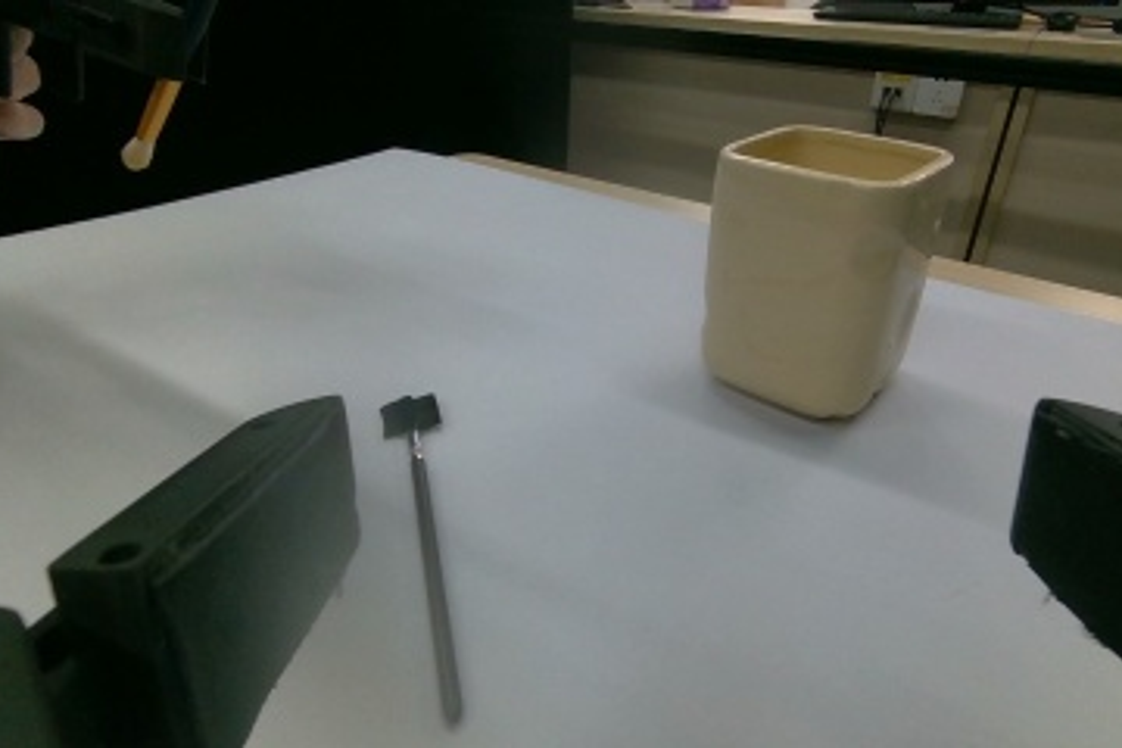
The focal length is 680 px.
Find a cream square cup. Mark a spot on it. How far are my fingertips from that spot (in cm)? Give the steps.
Where the fingertips would meet: pixel (675, 423), depth ≈ 11.2 cm
Cream square cup: pixel (827, 263), depth ≈ 26.1 cm
Forward = object depth − fingertip depth = 26.1 − 11.2 = 14.9 cm
Right of the fingertips ≈ 7.1 cm
Down from the fingertips ≈ -5.1 cm
Straight-line distance = √(forward² + right² + down²) = √(14.9² + 7.1² + (-5.1)²) = 17.3 cm
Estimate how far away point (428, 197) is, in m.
0.578
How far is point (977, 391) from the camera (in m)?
0.329
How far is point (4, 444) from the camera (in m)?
0.283
